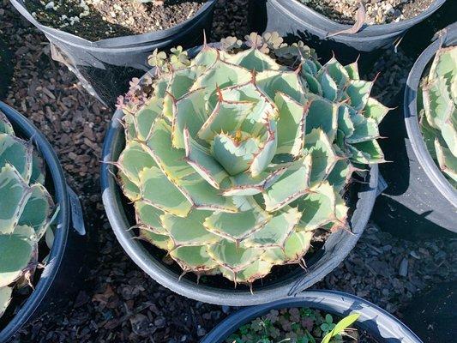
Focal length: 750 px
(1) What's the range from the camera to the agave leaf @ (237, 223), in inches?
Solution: Around 28.1in
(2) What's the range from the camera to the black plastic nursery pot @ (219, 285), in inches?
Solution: Around 31.3in
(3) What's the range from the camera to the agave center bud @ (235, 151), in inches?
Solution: Around 27.3in
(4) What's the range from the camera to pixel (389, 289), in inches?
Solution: Around 40.0in
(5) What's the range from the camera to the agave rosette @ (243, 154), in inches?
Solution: Around 27.5in
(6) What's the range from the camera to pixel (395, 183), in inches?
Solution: Around 37.8in
